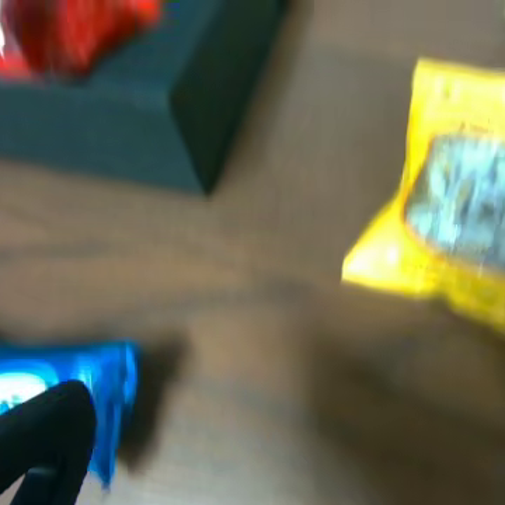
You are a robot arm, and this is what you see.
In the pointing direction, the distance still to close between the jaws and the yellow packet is 12.5 centimeters.
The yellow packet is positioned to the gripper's right.
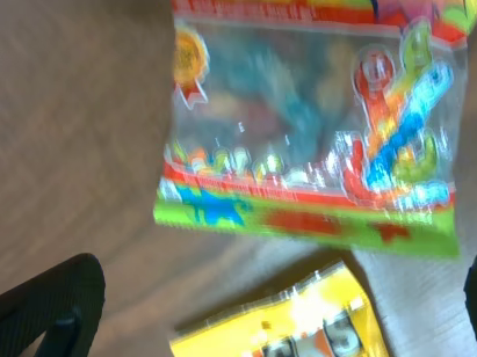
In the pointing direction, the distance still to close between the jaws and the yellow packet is 6.2 centimeters.
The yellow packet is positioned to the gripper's right.
